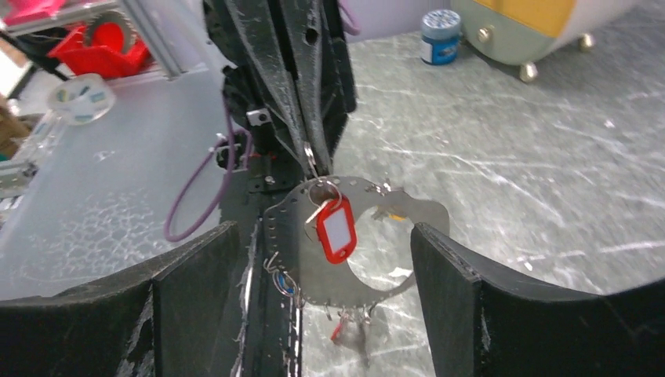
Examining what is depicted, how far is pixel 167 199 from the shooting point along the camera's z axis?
517 millimetres

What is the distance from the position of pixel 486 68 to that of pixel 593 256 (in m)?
0.353

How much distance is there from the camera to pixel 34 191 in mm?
585

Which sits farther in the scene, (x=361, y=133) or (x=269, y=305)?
(x=361, y=133)

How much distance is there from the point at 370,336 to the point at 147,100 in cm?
63.9

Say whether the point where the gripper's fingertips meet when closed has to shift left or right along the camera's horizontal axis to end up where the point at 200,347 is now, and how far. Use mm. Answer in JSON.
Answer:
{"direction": "left", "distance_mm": 37}

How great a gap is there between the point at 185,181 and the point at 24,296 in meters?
0.254

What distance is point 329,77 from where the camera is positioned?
0.219 metres

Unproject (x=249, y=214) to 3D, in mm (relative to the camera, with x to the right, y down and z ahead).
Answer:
(-123, 39, 471)

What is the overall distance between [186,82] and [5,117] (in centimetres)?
46.7

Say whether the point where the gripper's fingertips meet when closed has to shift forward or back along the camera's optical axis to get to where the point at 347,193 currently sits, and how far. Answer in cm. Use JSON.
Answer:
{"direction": "forward", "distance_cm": 2.7}

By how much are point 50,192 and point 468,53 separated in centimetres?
77.3

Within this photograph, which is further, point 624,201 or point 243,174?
point 243,174

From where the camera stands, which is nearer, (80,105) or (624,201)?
(624,201)

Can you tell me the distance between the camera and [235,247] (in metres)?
0.142

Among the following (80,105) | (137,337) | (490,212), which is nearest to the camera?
(137,337)

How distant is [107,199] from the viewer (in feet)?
1.774

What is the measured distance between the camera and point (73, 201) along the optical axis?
1.808 ft

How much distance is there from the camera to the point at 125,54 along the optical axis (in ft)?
2.524

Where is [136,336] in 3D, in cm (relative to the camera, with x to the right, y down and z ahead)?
(-4.3, 3.2, 7.2)

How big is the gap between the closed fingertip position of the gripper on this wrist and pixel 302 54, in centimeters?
9.7

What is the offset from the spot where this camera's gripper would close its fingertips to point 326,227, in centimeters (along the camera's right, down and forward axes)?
(0.0, 0.2, 2.5)

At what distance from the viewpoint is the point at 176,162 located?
22.26 inches

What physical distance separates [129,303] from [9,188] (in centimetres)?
76.1

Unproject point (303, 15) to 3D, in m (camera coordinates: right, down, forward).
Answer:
(-0.019, -0.093, 0.183)

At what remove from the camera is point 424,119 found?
532 mm

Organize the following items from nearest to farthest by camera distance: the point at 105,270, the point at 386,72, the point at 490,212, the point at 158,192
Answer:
the point at 490,212
the point at 105,270
the point at 158,192
the point at 386,72
